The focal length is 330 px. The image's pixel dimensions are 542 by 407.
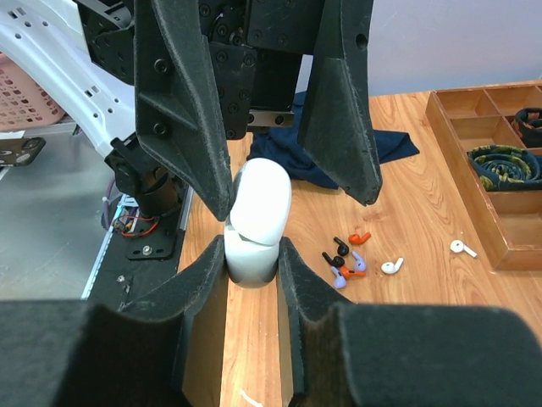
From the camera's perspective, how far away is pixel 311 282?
9.4cm

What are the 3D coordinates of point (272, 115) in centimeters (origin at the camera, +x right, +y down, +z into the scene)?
(0.2, -5.1, 19.8)

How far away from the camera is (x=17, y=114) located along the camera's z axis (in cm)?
71.9

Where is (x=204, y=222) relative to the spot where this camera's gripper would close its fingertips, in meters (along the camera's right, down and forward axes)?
(-0.093, 0.014, 0.366)

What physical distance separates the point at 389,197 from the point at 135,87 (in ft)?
1.433

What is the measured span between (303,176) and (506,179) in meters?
0.270

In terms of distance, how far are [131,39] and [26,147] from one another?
592 millimetres

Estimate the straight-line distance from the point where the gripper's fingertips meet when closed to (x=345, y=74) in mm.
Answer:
90

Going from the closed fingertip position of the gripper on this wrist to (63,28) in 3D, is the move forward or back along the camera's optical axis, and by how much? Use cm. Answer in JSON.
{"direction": "forward", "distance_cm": 14.0}

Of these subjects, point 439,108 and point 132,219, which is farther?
point 439,108

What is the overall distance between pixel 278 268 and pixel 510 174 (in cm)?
47.5

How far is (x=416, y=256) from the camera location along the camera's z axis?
1.422ft

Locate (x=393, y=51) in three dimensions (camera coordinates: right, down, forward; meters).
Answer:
(0.248, -0.298, 0.650)

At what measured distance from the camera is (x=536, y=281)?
15.44 inches

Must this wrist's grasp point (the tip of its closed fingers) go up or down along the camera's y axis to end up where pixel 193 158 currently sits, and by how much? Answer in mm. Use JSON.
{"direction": "up", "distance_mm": 37}

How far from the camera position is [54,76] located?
380mm

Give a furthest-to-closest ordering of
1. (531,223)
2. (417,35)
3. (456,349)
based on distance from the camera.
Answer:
(417,35) → (531,223) → (456,349)

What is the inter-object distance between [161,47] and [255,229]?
9.2cm

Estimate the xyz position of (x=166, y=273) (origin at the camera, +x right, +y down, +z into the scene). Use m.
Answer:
(-0.142, 0.100, 0.456)

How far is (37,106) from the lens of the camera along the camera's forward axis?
0.709 metres

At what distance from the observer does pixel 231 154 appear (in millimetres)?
618

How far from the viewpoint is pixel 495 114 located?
54.1 centimetres

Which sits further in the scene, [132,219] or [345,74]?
[132,219]

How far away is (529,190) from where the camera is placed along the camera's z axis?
0.423 m

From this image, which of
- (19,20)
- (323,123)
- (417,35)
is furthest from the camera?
(417,35)

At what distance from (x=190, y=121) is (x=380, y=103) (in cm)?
62.3

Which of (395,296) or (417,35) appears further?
(417,35)
